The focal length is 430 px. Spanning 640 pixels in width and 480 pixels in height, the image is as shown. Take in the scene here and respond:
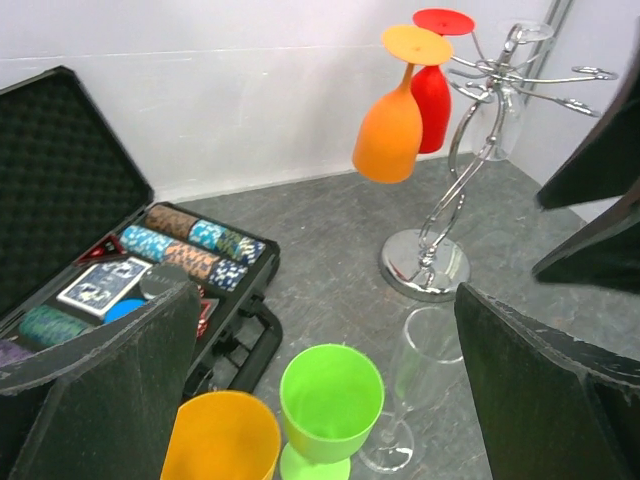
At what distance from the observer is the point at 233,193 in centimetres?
77.9

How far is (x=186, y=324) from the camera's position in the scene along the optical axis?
0.134 meters

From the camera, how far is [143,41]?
596 millimetres

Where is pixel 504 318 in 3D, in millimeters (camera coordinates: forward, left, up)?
(107, -47, -20)

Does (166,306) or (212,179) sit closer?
(166,306)

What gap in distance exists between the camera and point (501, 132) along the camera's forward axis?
55.0 centimetres

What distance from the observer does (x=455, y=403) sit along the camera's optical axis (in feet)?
1.708

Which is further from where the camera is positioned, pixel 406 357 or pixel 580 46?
pixel 580 46

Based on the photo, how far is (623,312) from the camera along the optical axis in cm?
65.6

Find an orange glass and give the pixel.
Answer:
[393, 125]

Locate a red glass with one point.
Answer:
(432, 88)

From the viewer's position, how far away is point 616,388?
6.4 centimetres

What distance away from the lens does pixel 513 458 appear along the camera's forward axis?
0.328 ft

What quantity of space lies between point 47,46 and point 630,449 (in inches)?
27.08

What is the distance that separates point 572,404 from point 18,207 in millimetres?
599

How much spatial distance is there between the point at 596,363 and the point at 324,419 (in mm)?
370

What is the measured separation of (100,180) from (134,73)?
0.160 m

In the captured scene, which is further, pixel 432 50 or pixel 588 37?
pixel 588 37

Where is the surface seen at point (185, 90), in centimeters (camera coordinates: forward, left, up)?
(66.3, 20.4, 22.7)
